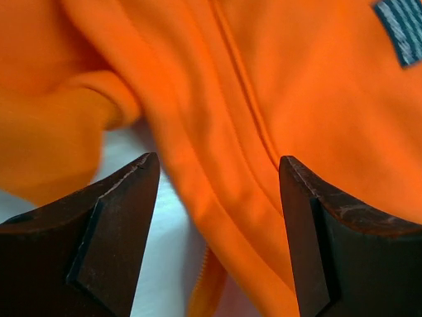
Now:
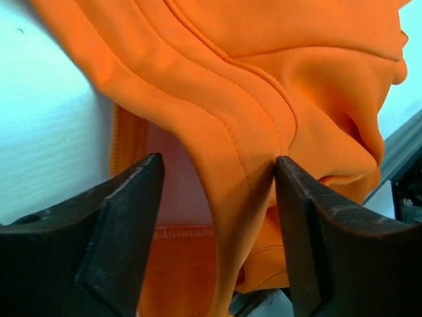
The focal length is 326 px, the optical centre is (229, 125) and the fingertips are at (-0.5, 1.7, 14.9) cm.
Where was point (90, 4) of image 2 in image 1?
[204, 150]
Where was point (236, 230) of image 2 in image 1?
out of view
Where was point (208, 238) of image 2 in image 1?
out of view
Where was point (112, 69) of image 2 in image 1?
[209, 206]
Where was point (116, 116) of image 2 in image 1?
[205, 257]
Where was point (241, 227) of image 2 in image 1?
out of view
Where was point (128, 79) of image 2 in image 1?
[221, 219]
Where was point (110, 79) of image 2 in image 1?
[205, 215]
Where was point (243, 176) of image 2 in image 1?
out of view
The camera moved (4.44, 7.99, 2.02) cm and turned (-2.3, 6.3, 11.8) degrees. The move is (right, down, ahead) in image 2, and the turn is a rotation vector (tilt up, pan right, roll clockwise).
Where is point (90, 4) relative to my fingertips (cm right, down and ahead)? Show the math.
In image 1: (204, 150)
Lens distortion: small
With the camera's turn undone = (204, 150) rotated by (2.3, -6.3, -11.8) degrees = (172, 146)
Shift in y = 146 - 4 = 142 px
Pixels from centre = 146 - 125 = 21 px
Depth = (focal length * move down - pixels from centre * move ahead) / shift = (326 * 7.99 - 21 * 2.02) / 142 = (2604.74 - 42.42) / 142 = 2562.32 / 142 = 18.0 cm
Right of the camera ~ -7.8 cm
Down from the camera ~ -6.8 cm
Offset = (right, down, depth) - fingertips = (-7.8, -6.8, 18.0) - (-0.5, 1.7, 14.9) = (-7.3, -8.5, 3.1) cm
Would the fingertips close on that exact spot? no
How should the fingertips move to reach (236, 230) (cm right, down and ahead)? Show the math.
In image 1: out of view, so can't triangulate
Depth ~ 14.2 cm
Right of the camera = (x - centre x) * depth / focal length = (236 - 229) * 14.2 / 326 = 0.3 cm
Down from the camera = (y - centre y) * depth / focal length = (230 - 125) * 14.2 / 326 = 4.6 cm
Offset = (right, down, depth) - fingertips = (0.3, 4.6, 14.2) - (-0.5, 1.7, 14.9) = (0.8, 2.9, -0.7) cm
Would the fingertips close on that exact spot? maybe
